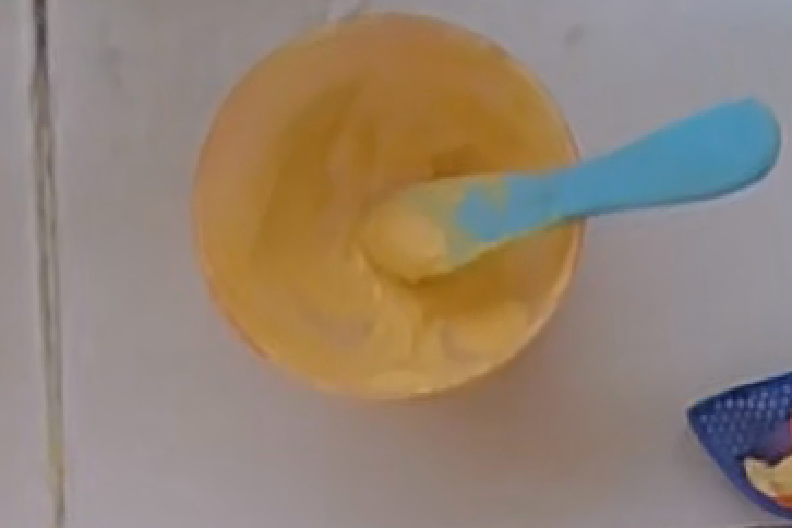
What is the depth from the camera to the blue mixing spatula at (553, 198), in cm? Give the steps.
Edge pixels: (368, 248), (780, 132)
Actual span parallel to the image plane ~ 13.2 cm
Span in the image = sqrt((780 - 368)**2 + (248 - 132)**2) = 428 px
Focal length ~ 1390 px
Distance = focal length * actual span / span in the image = 1390 * 13.2 / 428 = 42.9 cm
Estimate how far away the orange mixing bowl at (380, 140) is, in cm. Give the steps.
Edge pixels: (193, 226), (582, 229)
Actual span parallel to the image plane ~ 13.2 cm
Span in the image = sqrt((582 - 193)**2 + (229 - 226)**2) = 389 px
Distance = focal length * actual span / span in the image = 1390 * 13.2 / 389 = 47.2 cm
